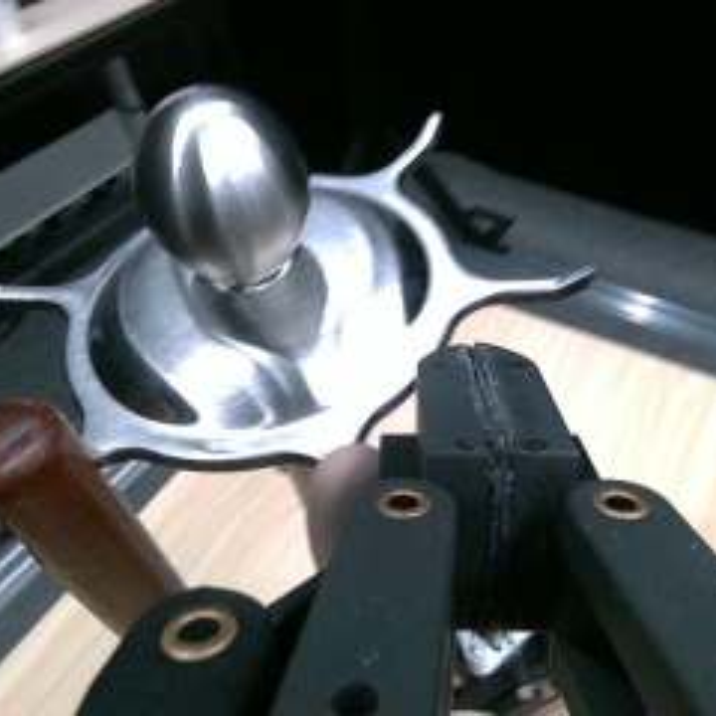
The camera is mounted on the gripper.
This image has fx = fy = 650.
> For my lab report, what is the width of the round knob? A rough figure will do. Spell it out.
Three centimetres.
